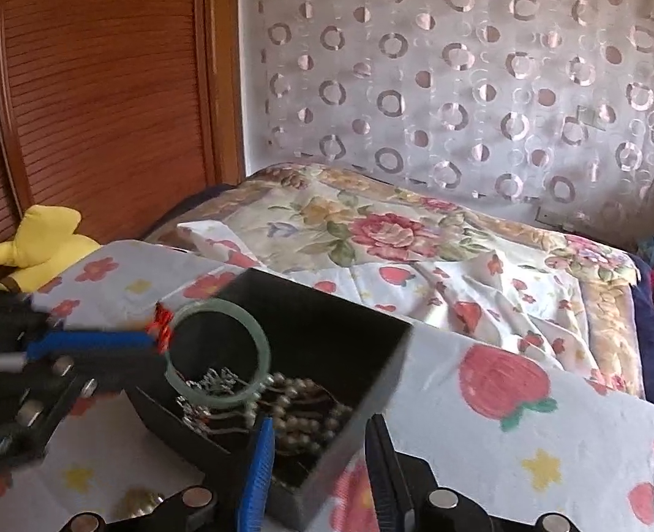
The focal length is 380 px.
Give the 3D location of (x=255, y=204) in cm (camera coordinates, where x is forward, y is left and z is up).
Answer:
(112.6, 21.4, 19.1)

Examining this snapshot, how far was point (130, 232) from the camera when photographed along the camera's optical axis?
103.1cm

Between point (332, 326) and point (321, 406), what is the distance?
57 millimetres

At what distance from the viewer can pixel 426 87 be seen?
1.74m

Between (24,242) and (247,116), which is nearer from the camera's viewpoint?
(24,242)

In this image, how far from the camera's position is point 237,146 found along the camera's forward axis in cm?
228.4

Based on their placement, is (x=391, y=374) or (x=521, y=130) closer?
(x=391, y=374)

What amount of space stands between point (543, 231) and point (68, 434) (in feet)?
4.32

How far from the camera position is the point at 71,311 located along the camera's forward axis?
32.4cm

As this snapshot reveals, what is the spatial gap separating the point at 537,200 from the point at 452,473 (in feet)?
6.36

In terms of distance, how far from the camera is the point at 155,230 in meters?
1.05

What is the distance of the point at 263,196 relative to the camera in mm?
1179

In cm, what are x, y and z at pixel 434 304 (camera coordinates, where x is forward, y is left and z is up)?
(75.4, -22.1, -7.4)

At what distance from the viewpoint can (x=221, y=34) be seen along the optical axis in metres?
1.79

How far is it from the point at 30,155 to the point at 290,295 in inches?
32.64

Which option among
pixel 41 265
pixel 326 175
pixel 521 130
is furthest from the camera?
pixel 521 130

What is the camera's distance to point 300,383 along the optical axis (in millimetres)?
216
